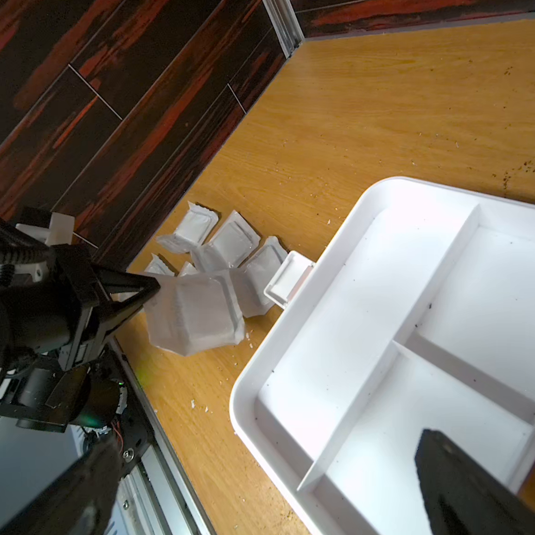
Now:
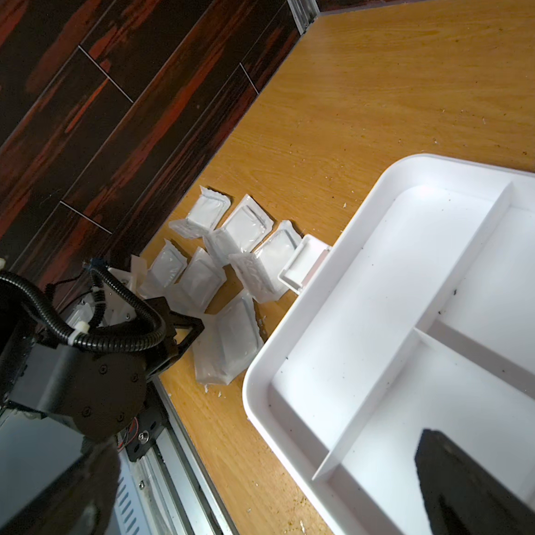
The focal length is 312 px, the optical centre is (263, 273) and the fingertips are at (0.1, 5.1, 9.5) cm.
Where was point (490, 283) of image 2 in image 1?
[462, 298]
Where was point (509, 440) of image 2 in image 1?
[481, 446]
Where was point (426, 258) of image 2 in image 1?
[403, 274]
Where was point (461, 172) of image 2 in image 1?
[434, 194]
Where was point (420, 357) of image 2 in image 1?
[399, 368]
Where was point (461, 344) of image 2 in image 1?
[436, 355]
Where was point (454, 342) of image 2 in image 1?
[430, 354]
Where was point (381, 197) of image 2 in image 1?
[361, 216]
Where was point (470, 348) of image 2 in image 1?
[444, 359]
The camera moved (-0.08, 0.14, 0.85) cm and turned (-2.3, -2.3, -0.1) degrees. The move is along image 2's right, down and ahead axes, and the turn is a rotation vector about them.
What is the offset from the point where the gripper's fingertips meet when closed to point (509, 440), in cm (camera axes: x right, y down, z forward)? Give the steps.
In image 1: (481, 446)
Lens distortion: small
With the camera's turn undone = (481, 446) rotated by (2.3, 2.3, 0.1) degrees = (495, 435)
Shift in x = 495 - 509 = -14 px
Pixels from centre = 495 - 263 = 232 px
Depth = (focal length * move right - pixels from centre * move ahead) / shift = (312 * (-0.08) - 232 * 0.85) / (-14) = (-24.96 - 197.2) / (-14) = -222.16 / (-14) = 15.9 cm
Right of the camera ~ 12.6 cm
Down from the camera ~ 8.0 cm
From the fingertips = (right, down, depth) - fingertips = (12.6, 8.0, 15.9) - (0.1, 5.1, 9.5) = (12.5, 2.9, 6.4) cm
Between the fingers? no
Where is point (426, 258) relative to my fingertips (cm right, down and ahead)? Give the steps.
In image 1: (403, 274)
Lens distortion: small
With the camera's turn undone = (403, 274) rotated by (2.3, 2.3, 0.1) degrees = (418, 262)
Shift in x = 418 - 426 = -8 px, too small to triangulate
Depth ~ 21.2 cm
Right of the camera = (x - centre x) * depth / focal length = (426 - 263) * 21.2 / 312 = 11.1 cm
Down from the camera = (y - centre y) * depth / focal length = (258 - 273) * 21.2 / 312 = -1.0 cm
From the fingertips = (right, down, depth) - fingertips = (11.1, -1.0, 21.2) - (0.1, 5.1, 9.5) = (11.0, -6.1, 11.7) cm
Between the fingers? no
